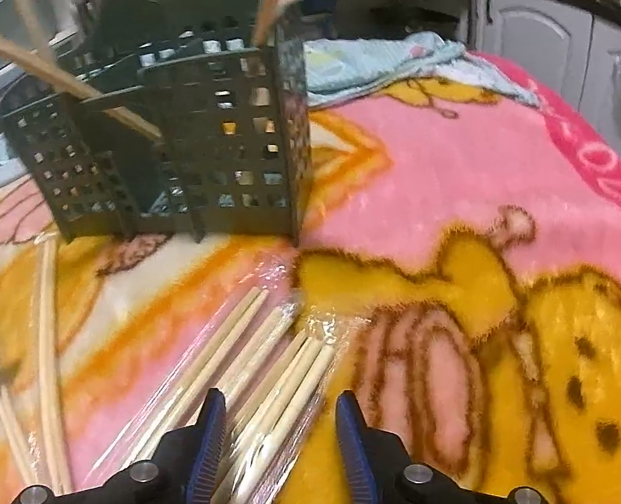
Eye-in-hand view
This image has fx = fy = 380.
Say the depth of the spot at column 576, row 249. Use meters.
Around 0.187 m.
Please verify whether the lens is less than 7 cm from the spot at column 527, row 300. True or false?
false
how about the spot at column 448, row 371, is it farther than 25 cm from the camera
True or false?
false
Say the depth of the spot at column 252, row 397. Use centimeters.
About 13.8 cm from the camera.
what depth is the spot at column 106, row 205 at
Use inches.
I'd estimate 8.2 in.
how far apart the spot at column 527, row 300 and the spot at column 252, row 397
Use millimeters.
They're about 139 mm apart.
